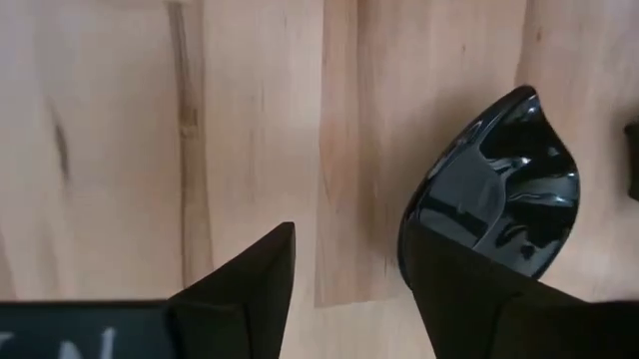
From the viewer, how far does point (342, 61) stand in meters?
0.13

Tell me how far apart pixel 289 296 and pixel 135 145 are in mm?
76

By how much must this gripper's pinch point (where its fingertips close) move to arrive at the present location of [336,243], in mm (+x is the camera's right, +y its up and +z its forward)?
(-3, -8, 35)

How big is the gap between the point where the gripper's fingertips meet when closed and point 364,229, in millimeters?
39

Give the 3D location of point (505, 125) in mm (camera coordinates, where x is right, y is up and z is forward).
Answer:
(72, 22, 125)

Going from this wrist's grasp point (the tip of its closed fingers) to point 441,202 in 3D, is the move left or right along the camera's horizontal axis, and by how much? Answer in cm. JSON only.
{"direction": "right", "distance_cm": 3.7}

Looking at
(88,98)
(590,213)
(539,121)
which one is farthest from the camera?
(590,213)

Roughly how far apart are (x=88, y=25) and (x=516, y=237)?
185mm

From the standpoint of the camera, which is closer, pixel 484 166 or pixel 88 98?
pixel 88 98

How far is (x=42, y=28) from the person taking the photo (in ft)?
0.33

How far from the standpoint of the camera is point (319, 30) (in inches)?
4.77

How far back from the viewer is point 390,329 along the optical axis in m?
0.17

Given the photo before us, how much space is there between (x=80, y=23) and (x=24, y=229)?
2.89 inches

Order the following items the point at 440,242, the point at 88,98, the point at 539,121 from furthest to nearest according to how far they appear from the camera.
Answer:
1. the point at 539,121
2. the point at 88,98
3. the point at 440,242

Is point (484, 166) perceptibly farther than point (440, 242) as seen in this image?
Yes

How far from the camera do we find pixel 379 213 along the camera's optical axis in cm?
14.7

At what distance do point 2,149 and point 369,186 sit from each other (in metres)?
0.13

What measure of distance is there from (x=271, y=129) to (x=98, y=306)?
0.319 feet

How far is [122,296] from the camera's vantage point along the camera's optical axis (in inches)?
4.98

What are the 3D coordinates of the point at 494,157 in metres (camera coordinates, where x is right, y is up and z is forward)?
(0.069, 0.010, 0.129)

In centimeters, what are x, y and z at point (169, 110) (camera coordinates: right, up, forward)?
(-5.5, 2.6, 11.5)

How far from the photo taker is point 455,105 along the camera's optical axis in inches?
5.65

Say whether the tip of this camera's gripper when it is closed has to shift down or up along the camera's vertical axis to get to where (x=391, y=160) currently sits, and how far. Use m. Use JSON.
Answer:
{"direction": "up", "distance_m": 0.029}

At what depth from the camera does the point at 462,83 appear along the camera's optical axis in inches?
5.58

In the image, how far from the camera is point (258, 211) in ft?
0.43

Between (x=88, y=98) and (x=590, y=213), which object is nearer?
(x=88, y=98)

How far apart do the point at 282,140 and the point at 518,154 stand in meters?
0.10
